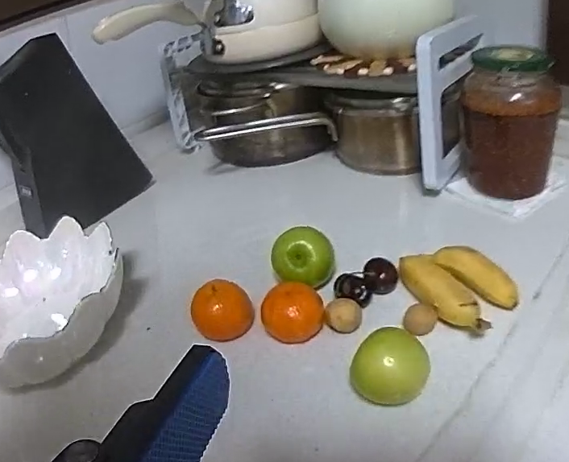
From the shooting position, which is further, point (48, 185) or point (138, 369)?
point (48, 185)

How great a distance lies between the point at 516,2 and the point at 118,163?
1.691 feet

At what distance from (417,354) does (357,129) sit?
322mm

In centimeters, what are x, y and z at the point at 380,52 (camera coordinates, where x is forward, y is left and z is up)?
(49.5, -9.6, 18.9)

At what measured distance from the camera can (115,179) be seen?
599 mm

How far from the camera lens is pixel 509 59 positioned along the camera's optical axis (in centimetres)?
40.2

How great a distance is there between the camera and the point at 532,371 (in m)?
0.285

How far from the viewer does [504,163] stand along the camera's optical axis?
0.438m

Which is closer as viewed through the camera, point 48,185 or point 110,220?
point 48,185

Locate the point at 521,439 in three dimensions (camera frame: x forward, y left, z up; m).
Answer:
(0.246, -0.130, -0.124)

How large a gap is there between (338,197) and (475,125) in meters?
0.166

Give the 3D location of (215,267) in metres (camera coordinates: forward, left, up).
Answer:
(0.463, 0.065, -0.034)

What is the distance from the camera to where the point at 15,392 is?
359mm

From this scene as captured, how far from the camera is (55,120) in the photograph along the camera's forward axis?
51.1 centimetres

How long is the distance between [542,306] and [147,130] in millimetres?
596

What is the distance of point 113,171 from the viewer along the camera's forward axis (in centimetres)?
59.3

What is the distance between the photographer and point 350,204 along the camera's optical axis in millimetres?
516

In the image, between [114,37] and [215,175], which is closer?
[114,37]

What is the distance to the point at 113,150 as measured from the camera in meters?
0.586

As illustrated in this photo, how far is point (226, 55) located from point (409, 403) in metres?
0.455

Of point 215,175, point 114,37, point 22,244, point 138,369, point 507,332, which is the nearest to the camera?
point 507,332

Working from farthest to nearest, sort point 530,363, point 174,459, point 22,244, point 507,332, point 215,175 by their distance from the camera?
1. point 215,175
2. point 22,244
3. point 507,332
4. point 530,363
5. point 174,459

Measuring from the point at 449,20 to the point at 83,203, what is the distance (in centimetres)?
46.9
